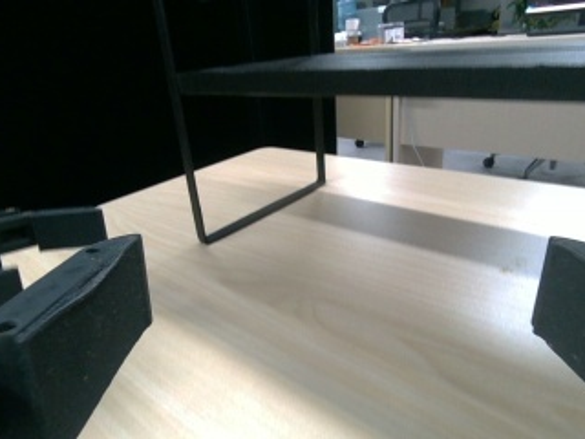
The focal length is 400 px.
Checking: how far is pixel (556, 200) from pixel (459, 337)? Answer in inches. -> It comes to 11.0 in.
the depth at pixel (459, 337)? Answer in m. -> About 0.260 m.
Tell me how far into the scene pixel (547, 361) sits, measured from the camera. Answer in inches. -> I'd estimate 9.2 in.
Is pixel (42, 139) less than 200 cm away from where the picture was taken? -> Yes
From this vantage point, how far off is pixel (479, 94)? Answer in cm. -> It's 22.0 cm away.
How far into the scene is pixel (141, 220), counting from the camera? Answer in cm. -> 48.4 cm.
